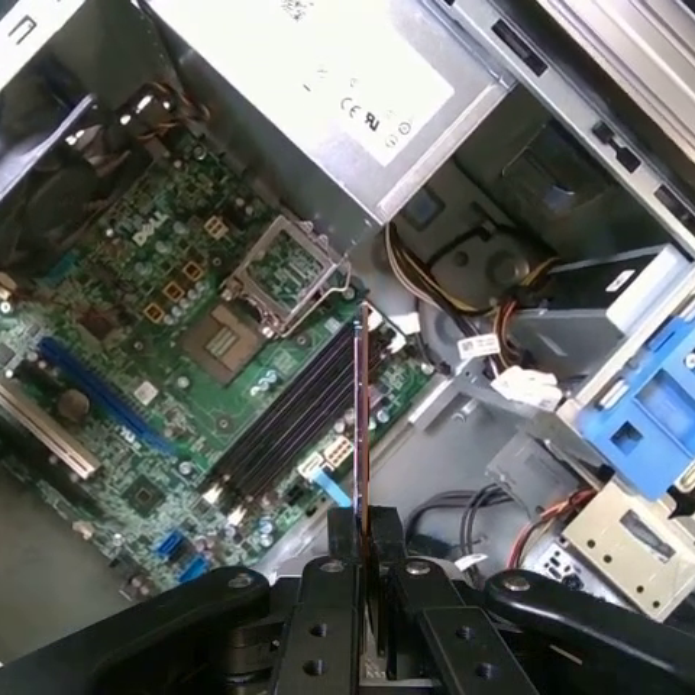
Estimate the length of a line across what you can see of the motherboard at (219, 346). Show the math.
Actual size ≈ 24.9 cm
Edges: (62, 515), (321, 239)
Apparent size = √((321 − 62)² + (515 − 239)²) = 378 px
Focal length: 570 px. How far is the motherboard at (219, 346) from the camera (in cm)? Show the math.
Depth = focal length × actual size ÷ apparent size = 570 × 24.9 ÷ 378 = 37.5 cm
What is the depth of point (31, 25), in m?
0.209
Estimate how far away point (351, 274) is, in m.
0.386
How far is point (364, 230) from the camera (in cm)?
26.3
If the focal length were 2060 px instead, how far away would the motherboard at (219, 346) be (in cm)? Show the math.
Depth = focal length × actual size ÷ apparent size = 2060 × 24.9 ÷ 378 = 135.7 cm
